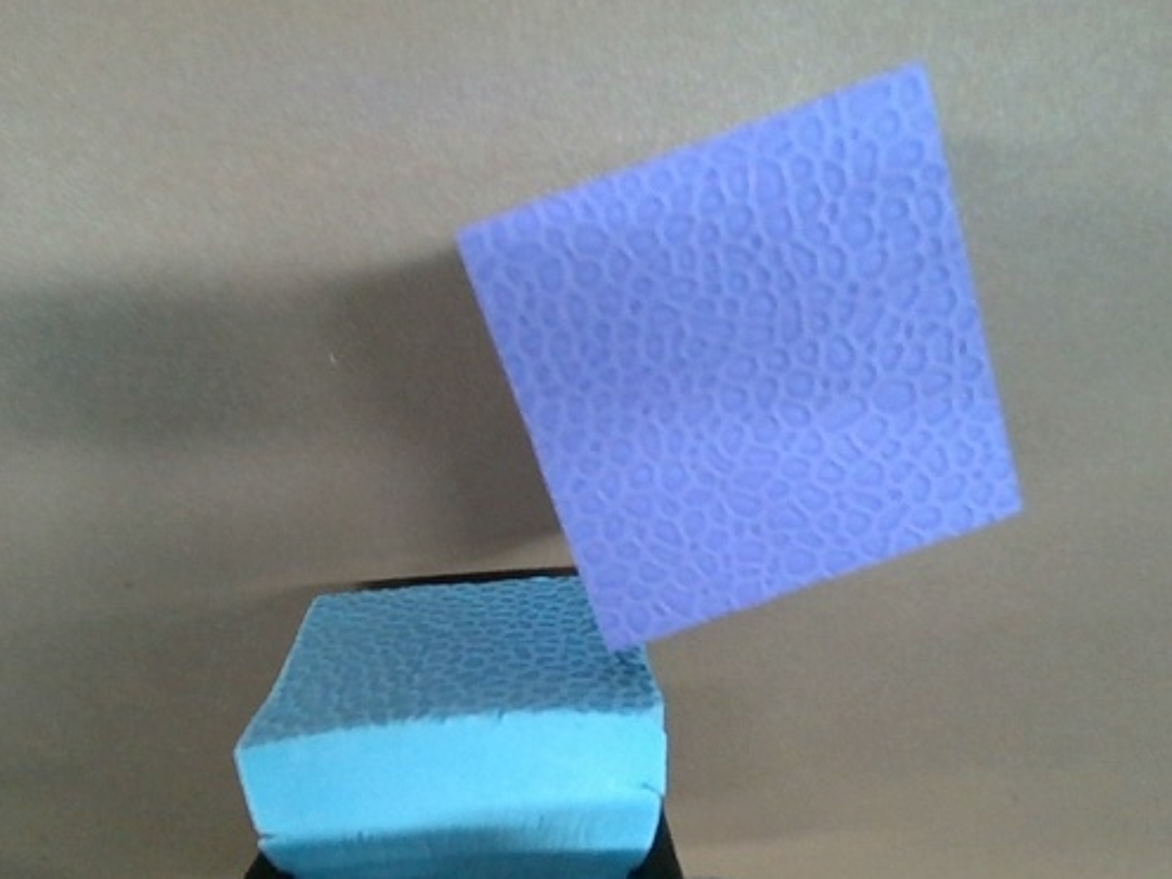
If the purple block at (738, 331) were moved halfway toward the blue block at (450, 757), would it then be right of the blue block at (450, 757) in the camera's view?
yes
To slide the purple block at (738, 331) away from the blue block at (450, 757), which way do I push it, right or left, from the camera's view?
right
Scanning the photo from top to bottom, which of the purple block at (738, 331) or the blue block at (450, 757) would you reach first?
the purple block
